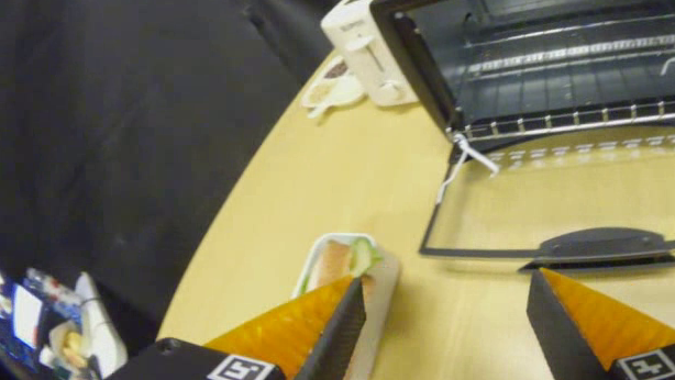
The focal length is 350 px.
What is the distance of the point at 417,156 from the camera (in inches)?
15.33

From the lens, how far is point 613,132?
0.818ft

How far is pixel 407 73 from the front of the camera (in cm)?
27.6

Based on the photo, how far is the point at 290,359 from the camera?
0.10 meters

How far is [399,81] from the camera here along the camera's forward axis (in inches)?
16.20

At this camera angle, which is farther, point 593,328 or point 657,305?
point 657,305

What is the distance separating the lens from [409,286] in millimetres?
289

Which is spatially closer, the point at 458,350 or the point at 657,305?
the point at 657,305

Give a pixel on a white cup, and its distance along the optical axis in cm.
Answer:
(333, 92), 56.4 cm

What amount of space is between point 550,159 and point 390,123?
0.23 meters

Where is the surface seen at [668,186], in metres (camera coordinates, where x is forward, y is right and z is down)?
(0.188, 0.254, 0.008)

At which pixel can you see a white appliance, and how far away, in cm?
(362, 47), 37.7 cm

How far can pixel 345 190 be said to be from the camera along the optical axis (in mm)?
419

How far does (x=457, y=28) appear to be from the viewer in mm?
314

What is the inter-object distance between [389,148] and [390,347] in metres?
0.26

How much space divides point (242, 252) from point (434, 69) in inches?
14.02

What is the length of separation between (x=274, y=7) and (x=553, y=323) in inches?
39.60

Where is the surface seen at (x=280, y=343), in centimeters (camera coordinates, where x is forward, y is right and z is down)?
(10.4, -2.2, 5.7)

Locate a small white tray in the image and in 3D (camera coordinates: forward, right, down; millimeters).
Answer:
(385, 291), at (281, 34, 96)

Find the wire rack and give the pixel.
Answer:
(579, 81)

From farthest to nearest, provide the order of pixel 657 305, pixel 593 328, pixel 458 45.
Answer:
pixel 458 45
pixel 657 305
pixel 593 328
